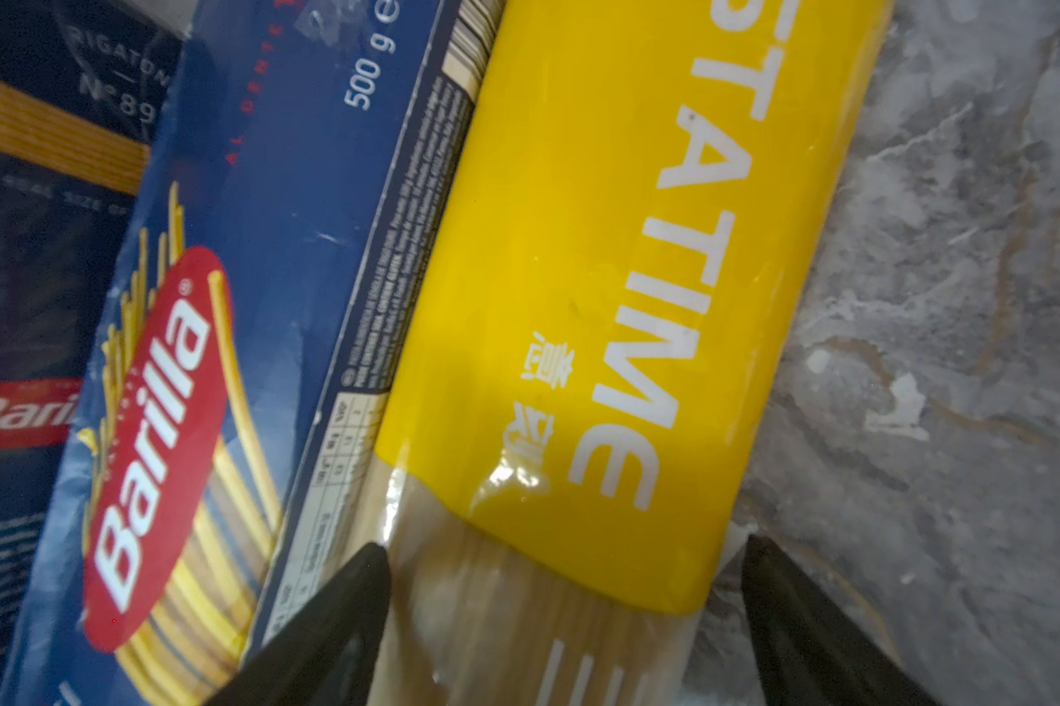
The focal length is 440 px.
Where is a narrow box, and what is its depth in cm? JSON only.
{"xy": [271, 239], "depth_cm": 9.0}
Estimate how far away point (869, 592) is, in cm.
9.4
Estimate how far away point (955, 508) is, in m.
0.091
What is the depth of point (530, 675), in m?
0.080
